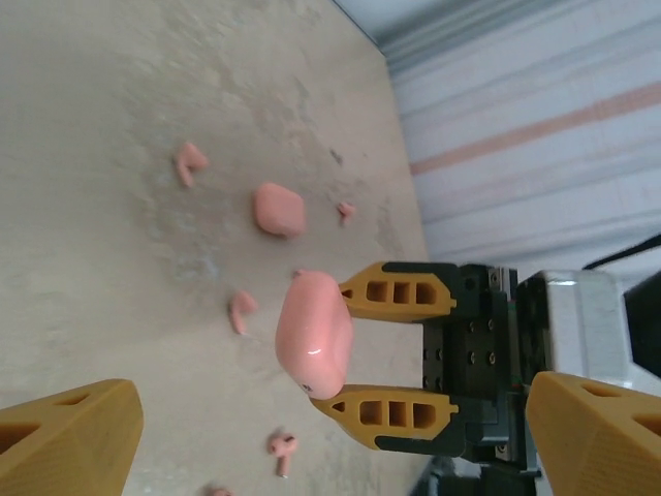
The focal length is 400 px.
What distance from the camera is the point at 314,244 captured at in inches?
17.13

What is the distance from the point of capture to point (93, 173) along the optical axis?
23.7 centimetres

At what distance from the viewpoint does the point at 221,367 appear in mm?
290

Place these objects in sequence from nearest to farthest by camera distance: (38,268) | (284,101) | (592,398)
(592,398)
(38,268)
(284,101)

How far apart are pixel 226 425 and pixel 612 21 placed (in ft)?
2.862

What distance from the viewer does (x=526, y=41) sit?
759mm

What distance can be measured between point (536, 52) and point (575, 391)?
0.853 metres

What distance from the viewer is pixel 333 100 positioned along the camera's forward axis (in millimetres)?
555

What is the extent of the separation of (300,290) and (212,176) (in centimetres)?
19.4

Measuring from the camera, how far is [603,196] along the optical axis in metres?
0.709

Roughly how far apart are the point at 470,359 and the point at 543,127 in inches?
27.50

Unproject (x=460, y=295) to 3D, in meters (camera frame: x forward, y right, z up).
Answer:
(0.196, 0.065, -0.024)

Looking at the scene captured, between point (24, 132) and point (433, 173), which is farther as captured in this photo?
point (433, 173)

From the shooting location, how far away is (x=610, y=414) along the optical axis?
0.231 ft

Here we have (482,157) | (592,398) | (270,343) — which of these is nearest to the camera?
(592,398)

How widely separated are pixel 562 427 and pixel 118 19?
1.096 feet

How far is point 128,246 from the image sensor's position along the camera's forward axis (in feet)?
0.810

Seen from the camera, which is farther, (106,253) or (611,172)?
(611,172)

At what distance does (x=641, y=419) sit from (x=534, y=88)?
32.75 inches

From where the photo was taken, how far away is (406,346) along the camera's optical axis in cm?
59.7

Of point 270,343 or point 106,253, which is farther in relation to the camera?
point 270,343

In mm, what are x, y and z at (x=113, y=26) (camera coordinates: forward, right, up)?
(270, -145, 149)

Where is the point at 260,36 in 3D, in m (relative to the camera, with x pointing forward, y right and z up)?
(0.429, -0.070, 0.224)
